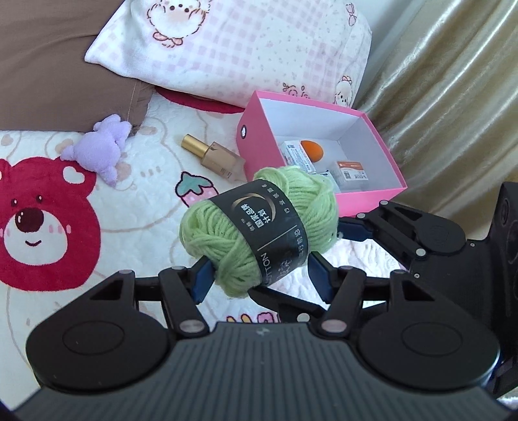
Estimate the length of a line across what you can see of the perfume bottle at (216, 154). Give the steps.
Actual size ≈ 4.4 cm
Opposite edges: (208, 168), (222, 145)
Size in the image = sqrt((222 - 208)^2 + (168 - 145)^2) = 27 px
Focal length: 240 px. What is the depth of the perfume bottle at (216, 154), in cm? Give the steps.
Depth = focal length * actual size / size in the image = 240 * 4.4 / 27 = 39.1 cm
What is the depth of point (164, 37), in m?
0.283
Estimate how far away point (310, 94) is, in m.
0.508
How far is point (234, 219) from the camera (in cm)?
13.7
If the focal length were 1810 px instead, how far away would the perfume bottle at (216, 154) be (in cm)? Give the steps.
Depth = focal length * actual size / size in the image = 1810 * 4.4 / 27 = 295.0 cm
